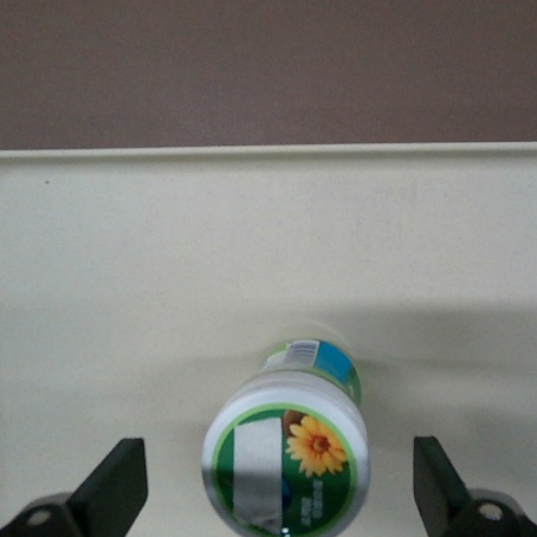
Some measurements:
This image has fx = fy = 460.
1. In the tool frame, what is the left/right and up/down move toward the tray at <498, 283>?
Right 0.098 m, up 0.046 m
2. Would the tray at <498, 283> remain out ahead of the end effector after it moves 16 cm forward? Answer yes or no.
No
